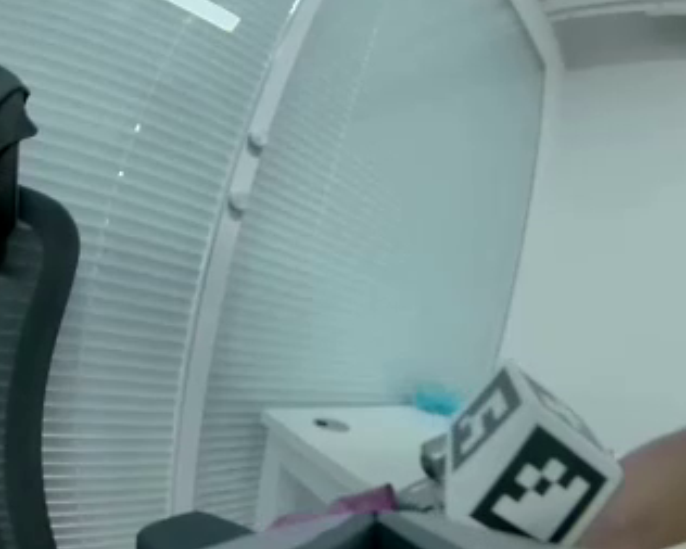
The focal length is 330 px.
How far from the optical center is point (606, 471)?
4.07 inches

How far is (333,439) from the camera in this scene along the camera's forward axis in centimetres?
47.0

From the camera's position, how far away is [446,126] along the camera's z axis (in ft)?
2.990

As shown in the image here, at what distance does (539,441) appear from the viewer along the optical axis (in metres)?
0.111

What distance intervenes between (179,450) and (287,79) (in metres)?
0.687

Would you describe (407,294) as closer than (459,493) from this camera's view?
No

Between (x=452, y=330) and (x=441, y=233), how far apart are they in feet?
1.002

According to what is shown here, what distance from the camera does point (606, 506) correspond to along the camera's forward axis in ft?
0.336

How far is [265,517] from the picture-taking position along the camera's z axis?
0.482 metres

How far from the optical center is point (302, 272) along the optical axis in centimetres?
63.9

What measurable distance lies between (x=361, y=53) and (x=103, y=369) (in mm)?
798

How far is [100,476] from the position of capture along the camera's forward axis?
0.387 meters

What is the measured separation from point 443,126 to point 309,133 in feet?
1.502

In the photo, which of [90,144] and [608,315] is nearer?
[90,144]

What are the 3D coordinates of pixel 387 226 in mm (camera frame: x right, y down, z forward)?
(103, -114, 781)

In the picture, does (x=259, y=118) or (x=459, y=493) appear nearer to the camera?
(x=459, y=493)

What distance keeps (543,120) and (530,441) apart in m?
1.728

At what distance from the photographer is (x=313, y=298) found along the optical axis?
65.5 cm

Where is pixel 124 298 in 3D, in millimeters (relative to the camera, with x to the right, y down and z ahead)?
(-321, 22, 442)

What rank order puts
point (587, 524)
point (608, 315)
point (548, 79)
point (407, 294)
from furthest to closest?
point (548, 79) → point (608, 315) → point (407, 294) → point (587, 524)

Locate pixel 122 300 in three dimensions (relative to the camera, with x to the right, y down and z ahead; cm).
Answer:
(-32.4, 2.5, 43.9)

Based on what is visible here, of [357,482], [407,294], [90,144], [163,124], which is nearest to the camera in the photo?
[357,482]

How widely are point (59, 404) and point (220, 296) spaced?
29.4cm
